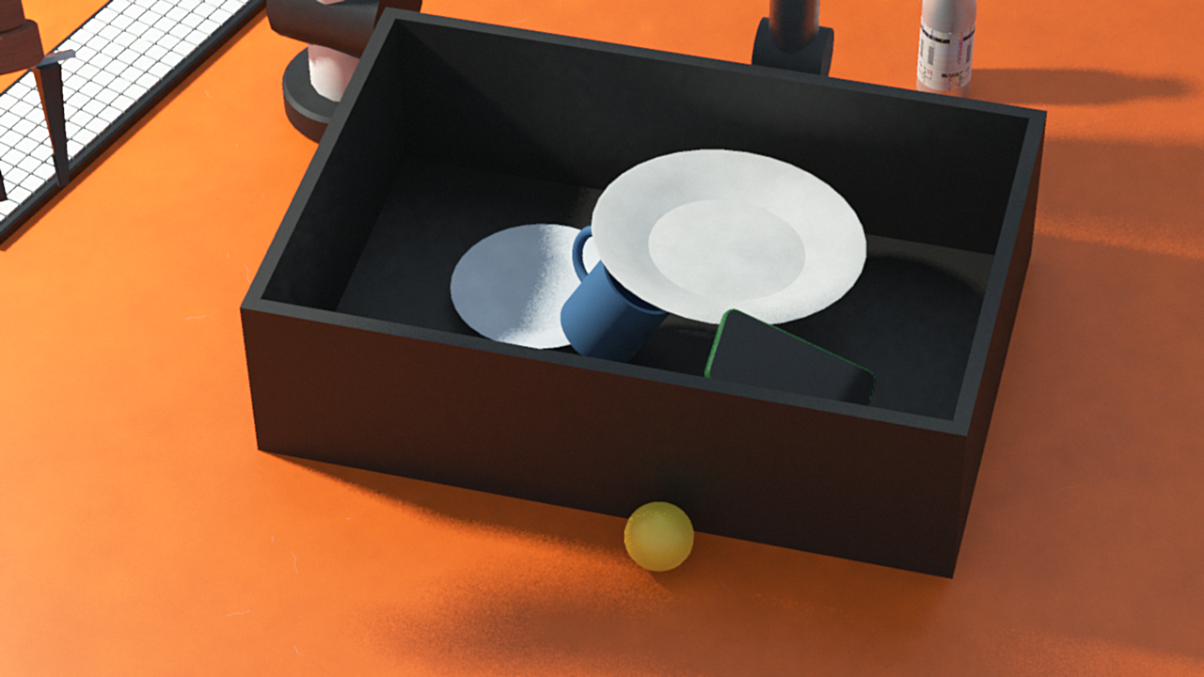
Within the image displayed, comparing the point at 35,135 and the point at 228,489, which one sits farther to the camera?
the point at 35,135

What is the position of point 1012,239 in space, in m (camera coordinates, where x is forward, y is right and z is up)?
(2.673, 0.341, 0.082)

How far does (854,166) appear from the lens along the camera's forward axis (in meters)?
2.872

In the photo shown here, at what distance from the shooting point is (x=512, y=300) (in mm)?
2863

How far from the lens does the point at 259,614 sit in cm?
261.6

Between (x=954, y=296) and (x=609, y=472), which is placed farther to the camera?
(x=954, y=296)

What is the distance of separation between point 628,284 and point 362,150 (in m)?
0.305

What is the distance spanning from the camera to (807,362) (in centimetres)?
267.6

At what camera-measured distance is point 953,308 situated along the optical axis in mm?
2854

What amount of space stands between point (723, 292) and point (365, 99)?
1.222ft

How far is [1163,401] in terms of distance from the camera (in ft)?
9.103

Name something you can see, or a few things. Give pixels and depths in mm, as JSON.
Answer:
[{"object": "phone", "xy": [784, 362], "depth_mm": 2668}, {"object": "ball", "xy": [658, 536], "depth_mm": 2604}]

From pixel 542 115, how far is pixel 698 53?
0.823 ft

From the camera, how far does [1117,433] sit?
274.8cm

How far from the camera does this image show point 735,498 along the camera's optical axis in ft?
8.641

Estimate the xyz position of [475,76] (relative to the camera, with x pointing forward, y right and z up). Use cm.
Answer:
(291.3, -11.4, 23.7)

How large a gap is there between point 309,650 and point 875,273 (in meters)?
0.645

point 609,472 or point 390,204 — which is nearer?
point 609,472
